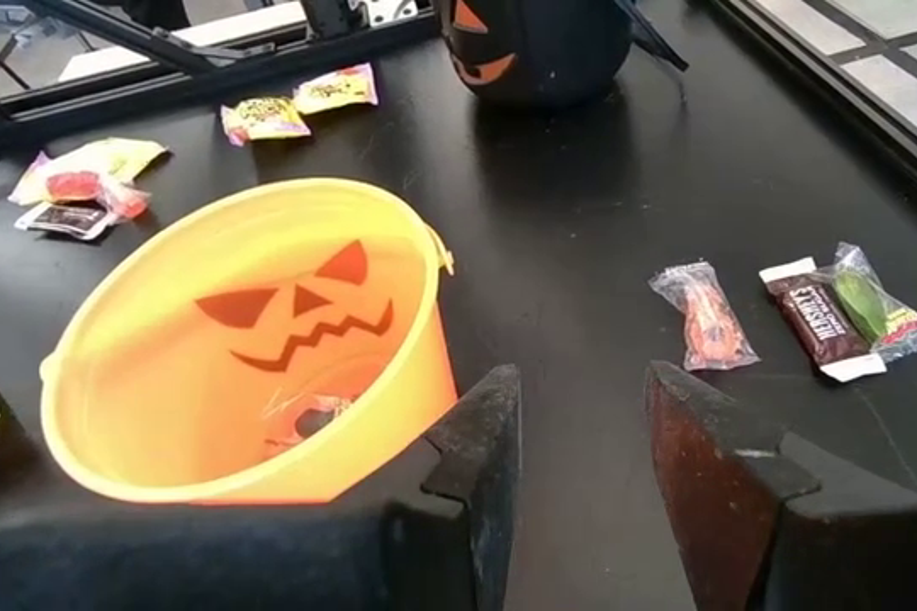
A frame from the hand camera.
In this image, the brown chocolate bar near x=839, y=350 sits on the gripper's right.
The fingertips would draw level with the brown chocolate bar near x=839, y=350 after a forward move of 0.157 m.
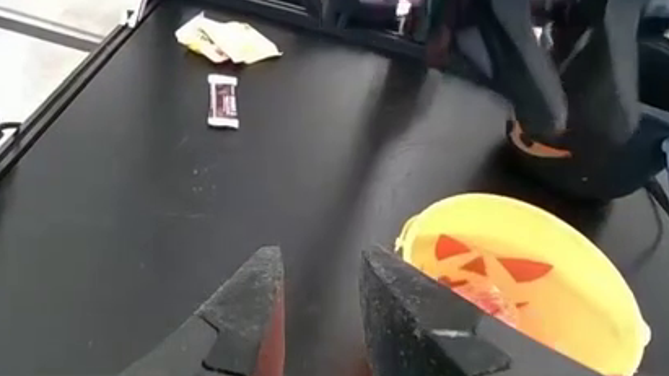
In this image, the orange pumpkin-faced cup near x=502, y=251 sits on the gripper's right.
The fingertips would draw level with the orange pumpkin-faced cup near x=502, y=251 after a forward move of 0.256 m.
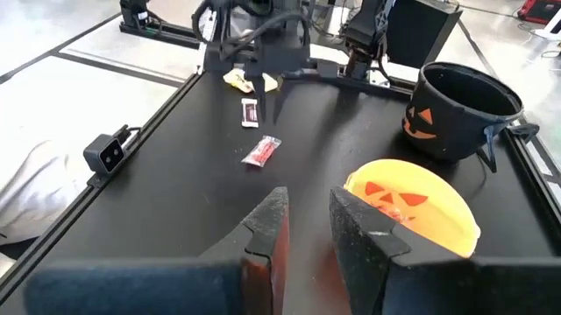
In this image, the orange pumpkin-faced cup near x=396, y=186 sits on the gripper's right.
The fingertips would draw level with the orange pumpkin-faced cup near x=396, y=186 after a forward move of 0.258 m.
